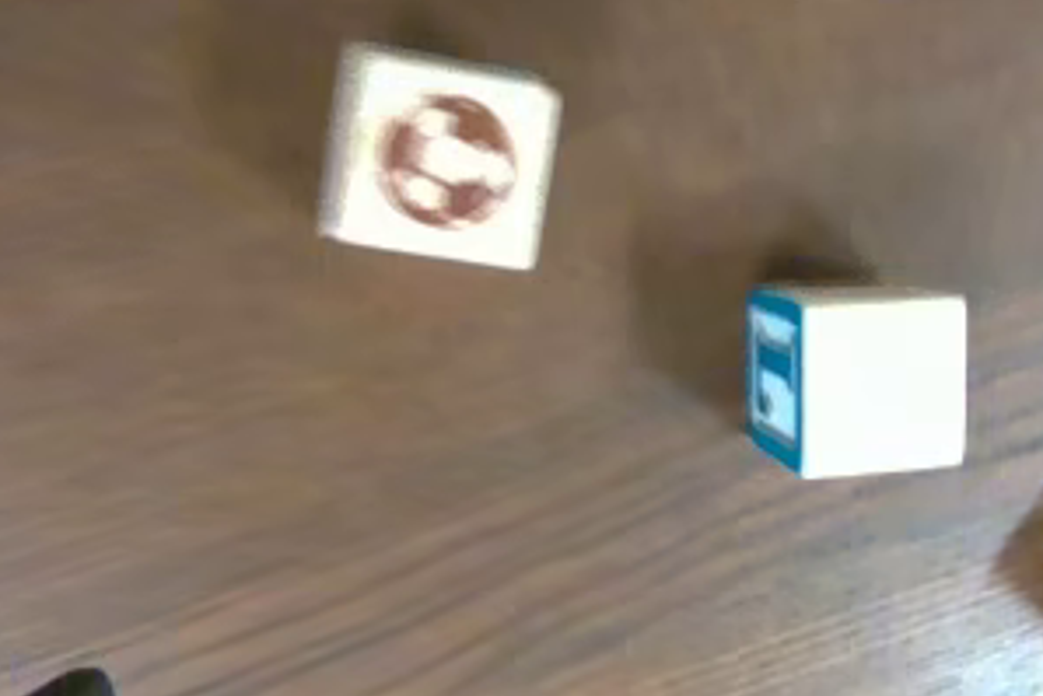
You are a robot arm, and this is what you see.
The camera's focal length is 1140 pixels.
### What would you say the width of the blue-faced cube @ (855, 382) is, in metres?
0.040 metres

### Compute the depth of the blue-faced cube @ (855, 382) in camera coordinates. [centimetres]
19.9 centimetres

